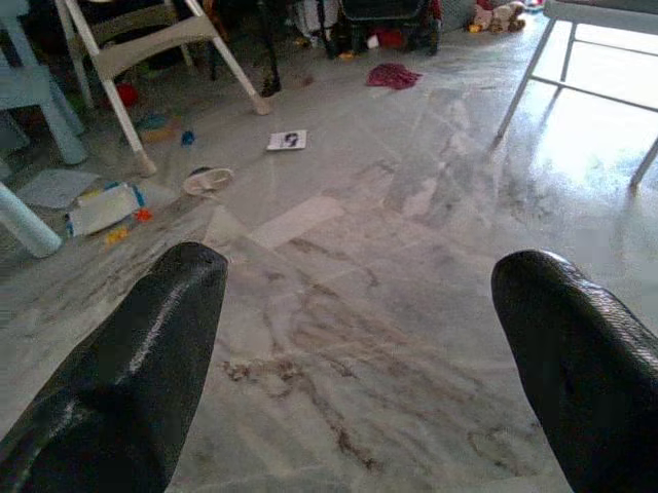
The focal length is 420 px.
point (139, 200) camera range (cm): 131
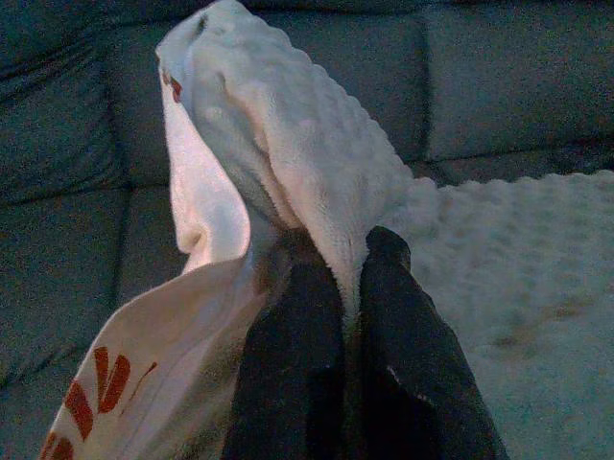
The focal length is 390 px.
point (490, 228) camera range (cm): 13
